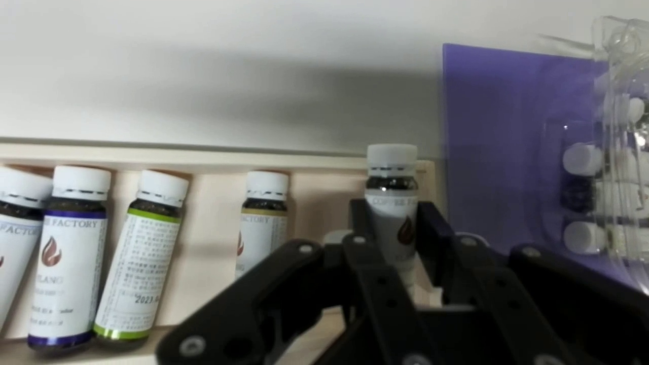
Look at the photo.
Now determine: the light-wood tray or the purple-banded bottle at pixel (x=71, y=263), which is farther from the camera?
The light-wood tray.
how big is the green-banded bottle at pixel (x=139, y=268) lengthwise
About 0.077 m.
